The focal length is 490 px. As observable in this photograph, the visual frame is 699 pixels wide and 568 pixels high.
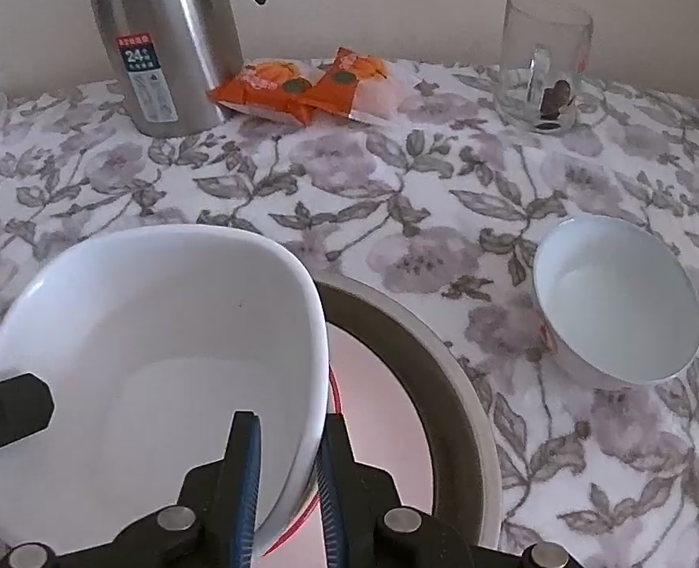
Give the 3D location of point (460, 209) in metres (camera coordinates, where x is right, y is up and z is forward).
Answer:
(0.085, 0.056, 0.357)

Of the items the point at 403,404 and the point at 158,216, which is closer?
the point at 403,404

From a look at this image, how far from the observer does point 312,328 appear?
0.410ft

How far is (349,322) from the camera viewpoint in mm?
234

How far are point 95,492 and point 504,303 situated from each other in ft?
0.848

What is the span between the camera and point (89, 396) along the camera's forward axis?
154 mm

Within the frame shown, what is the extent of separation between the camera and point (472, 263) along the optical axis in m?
0.326

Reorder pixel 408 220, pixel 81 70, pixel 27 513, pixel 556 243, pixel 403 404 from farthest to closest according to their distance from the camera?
pixel 81 70 > pixel 408 220 > pixel 556 243 > pixel 403 404 > pixel 27 513

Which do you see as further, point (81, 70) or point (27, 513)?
point (81, 70)

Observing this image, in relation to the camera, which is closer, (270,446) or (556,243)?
(270,446)

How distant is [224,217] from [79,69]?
40.7 centimetres

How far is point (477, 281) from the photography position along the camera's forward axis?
31.7 cm

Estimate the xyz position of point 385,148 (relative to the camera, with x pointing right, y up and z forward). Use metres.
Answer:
(0.032, 0.115, 0.402)

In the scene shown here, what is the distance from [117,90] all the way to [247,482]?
1.887ft

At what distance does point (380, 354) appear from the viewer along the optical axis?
0.224 meters

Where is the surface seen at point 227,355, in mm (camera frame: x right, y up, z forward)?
(-43, -25, 166)

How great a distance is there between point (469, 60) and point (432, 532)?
563 mm

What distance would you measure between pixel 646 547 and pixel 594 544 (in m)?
0.036

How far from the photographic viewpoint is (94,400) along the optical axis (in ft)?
0.506

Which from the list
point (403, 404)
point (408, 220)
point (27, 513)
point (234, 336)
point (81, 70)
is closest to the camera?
point (27, 513)

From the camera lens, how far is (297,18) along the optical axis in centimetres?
50.2

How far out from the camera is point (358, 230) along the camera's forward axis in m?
0.348

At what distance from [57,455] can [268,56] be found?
52.6 cm
